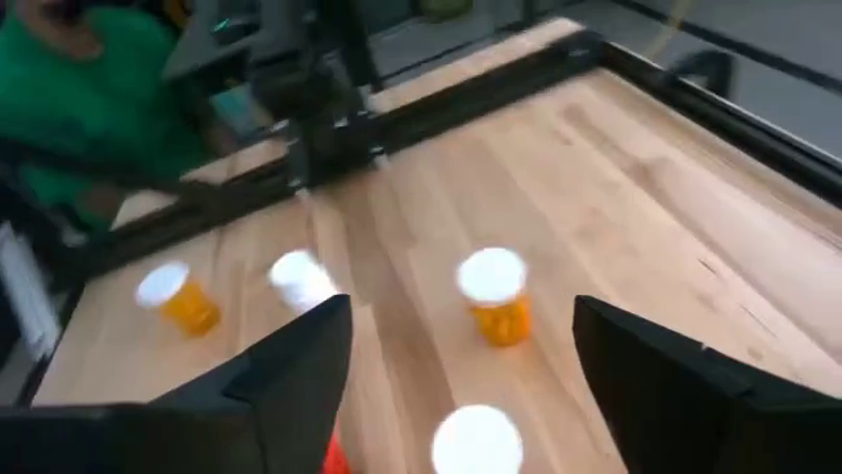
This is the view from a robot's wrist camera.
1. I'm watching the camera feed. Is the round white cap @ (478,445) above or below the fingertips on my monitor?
below
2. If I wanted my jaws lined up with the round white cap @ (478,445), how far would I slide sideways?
right by 1.4 cm
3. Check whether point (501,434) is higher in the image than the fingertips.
no
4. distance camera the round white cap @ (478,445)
approximately 21.3 cm
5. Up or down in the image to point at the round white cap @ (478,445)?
down
